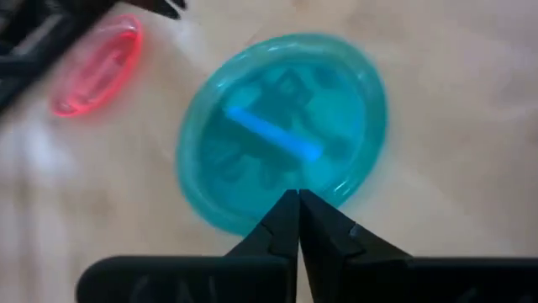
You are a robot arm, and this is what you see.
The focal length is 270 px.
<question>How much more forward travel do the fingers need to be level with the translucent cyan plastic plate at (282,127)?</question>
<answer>About 9.5 centimetres, forward only.</answer>
